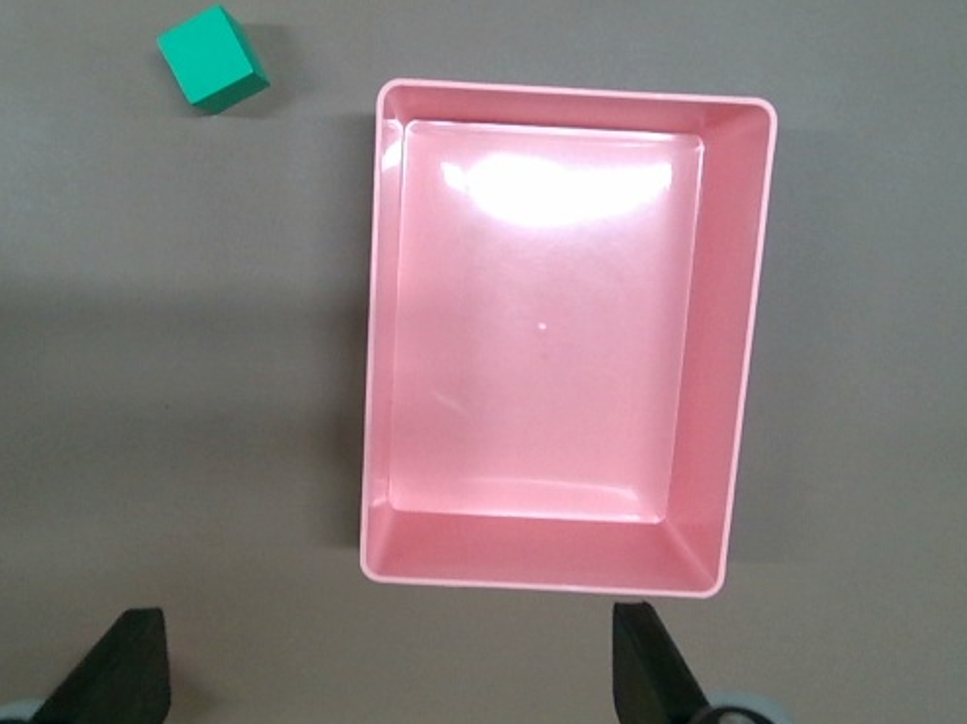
> Tell me how wide the green cube is.
53 mm.
> Can you tell how far the pink bin is from the camera?
559 mm.
> From the camera, how far is the green cube?
495 mm.
